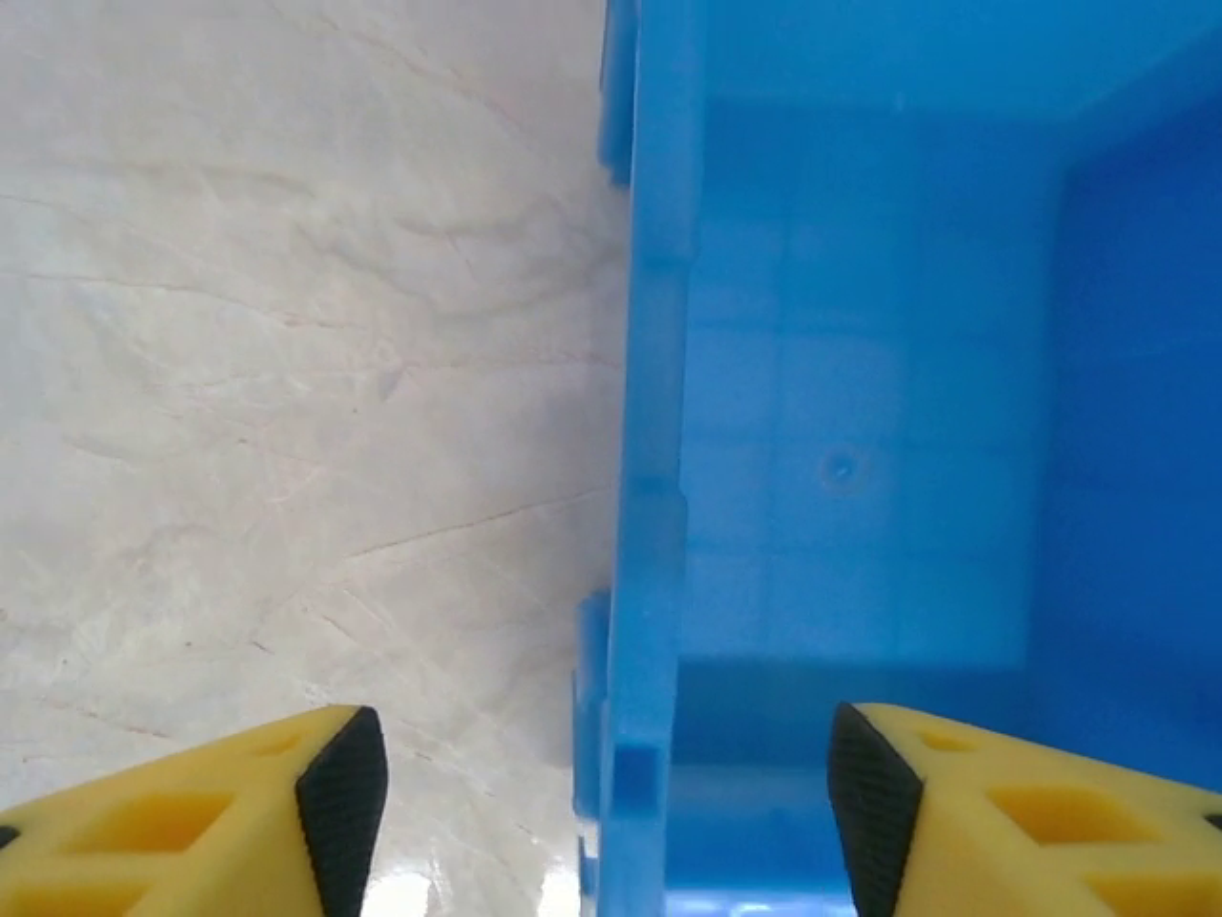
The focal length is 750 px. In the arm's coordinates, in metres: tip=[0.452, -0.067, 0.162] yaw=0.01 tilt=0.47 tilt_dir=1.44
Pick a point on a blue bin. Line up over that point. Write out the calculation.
Blue bin: at (923, 482)
Going straight down, the gripper lands at: (593, 685)
Error right in the image ~ 0.109 m
Error up in the image ~ 0.030 m
Image right, in the arm's axes = (cos(yaw), sin(yaw)) = (cos(0.01), sin(0.01)) = (1.000, 0.010)
Image up, in the arm's axes = (-sin(yaw), cos(yaw)) = (-0.010, 1.000)
Move = error right * image right + error up * image up = 0.109 * (1.000, 0.010) + 0.030 * (-0.010, 1.000) = (0.109, 0.031) m
New position = tip + move = (0.452, -0.067) + (0.109, 0.031) = (0.561, -0.036) m
Length of the move = sqrt(0.109**2 + 0.031**2) = 0.113 m
Lined up already (within 0.02 m)? 0.113 >= 0.02, so no
